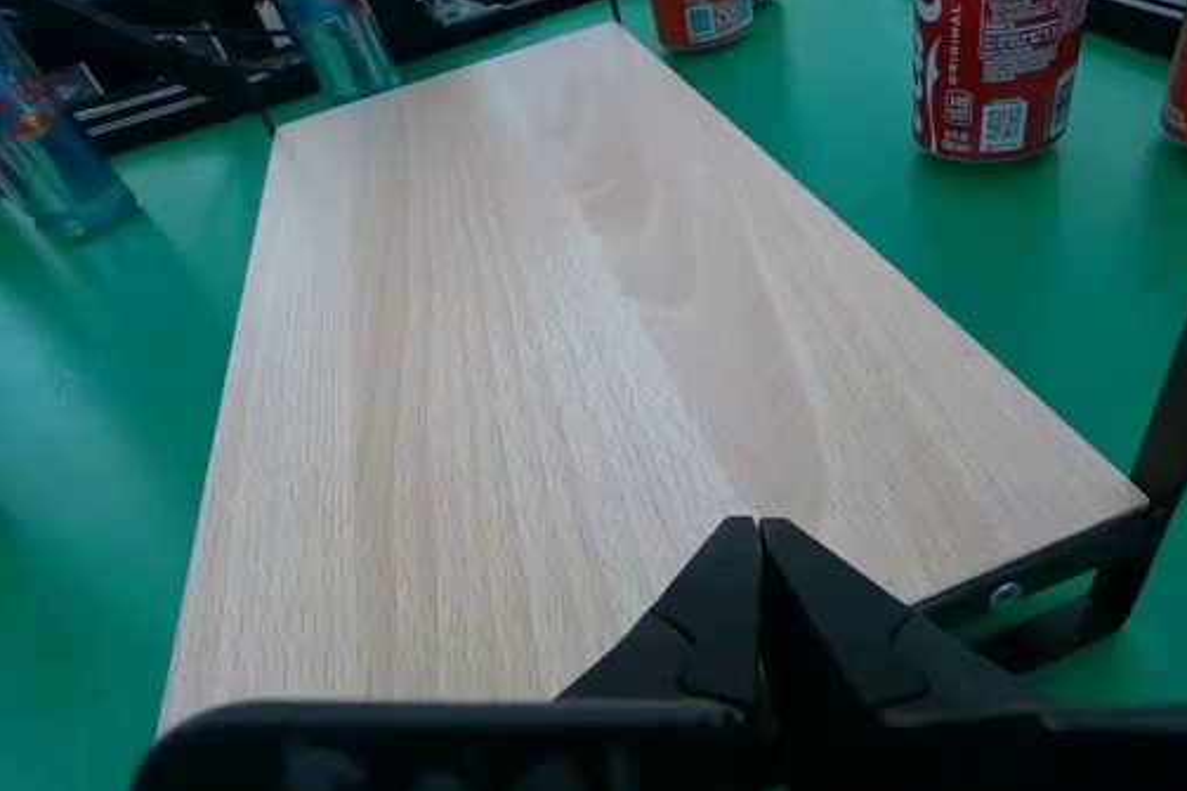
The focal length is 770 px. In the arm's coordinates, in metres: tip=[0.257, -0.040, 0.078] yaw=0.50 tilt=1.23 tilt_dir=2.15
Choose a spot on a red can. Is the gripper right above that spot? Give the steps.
Red can: pixel (994, 36)
Spot straight below the gripper: (792, 690)
Gap right in the picture ≈ 0.104 m
Gap up in the picture ≈ 0.247 m
Picture right, in the arm's axes = (cos(yaw), sin(yaw)) = (cos(0.50), sin(0.50)) = (0.878, 0.479)
Picture up, in the arm's axes = (-sin(yaw), cos(yaw)) = (-0.479, 0.878)
Move = gap right × picture right + gap up × picture up = 0.104 × (0.878, 0.479) + 0.247 × (-0.479, 0.878) = (-0.027, 0.267) m
New position = tip + move = (0.257, -0.040) + (-0.027, 0.267) = (0.230, 0.227) m
Length of the move = √((-0.027)² + 0.267²) = 0.268 m
Lined up (within 0.02 m)? 0.268 ≥ 0.02, so no
